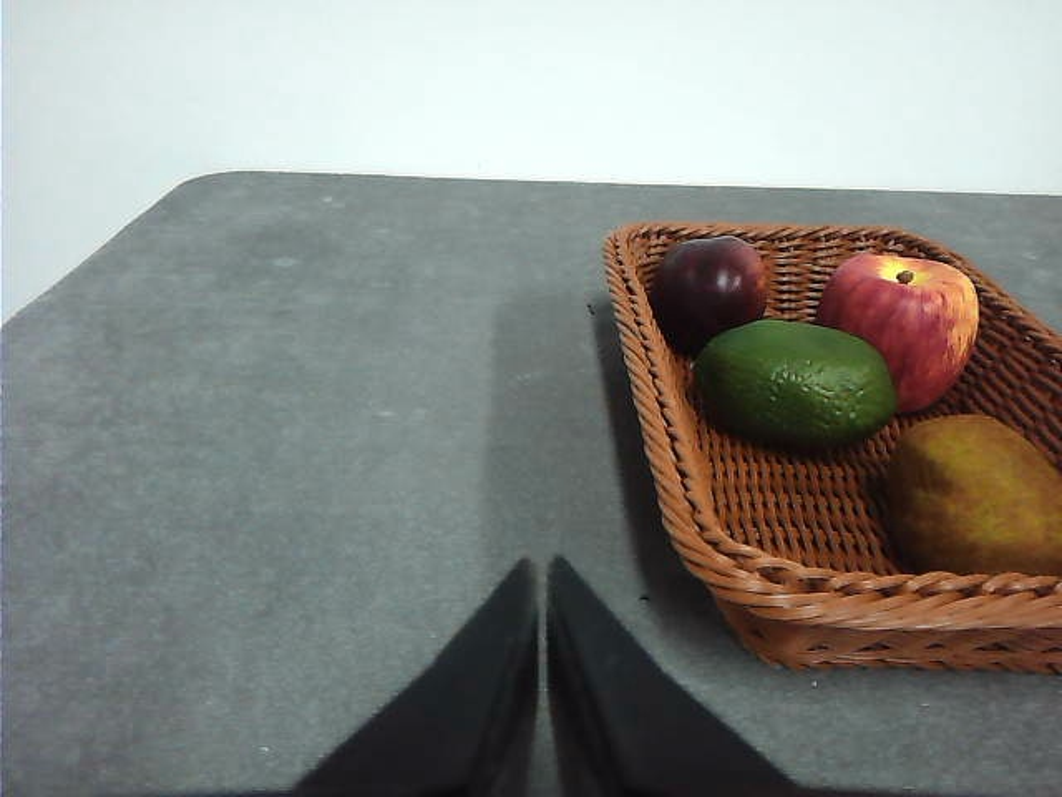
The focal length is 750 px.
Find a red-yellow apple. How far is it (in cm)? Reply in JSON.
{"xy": [900, 321], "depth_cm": 33.3}
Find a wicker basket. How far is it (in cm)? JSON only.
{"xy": [780, 606], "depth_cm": 20.0}
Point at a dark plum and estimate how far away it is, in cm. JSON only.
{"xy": [709, 288], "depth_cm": 37.8}
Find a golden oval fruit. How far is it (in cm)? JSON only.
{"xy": [971, 495], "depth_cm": 25.2}
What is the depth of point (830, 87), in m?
0.675
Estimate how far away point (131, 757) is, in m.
0.215
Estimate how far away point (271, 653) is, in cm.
24.8
